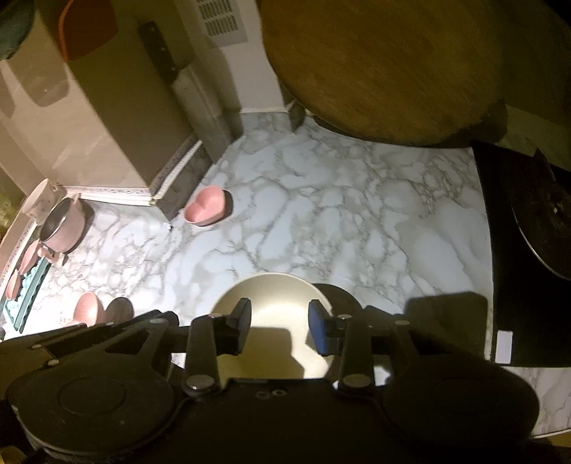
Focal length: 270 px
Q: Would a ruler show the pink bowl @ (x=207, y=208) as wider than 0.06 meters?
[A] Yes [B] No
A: A
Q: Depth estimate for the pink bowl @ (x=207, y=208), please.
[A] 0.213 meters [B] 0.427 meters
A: B
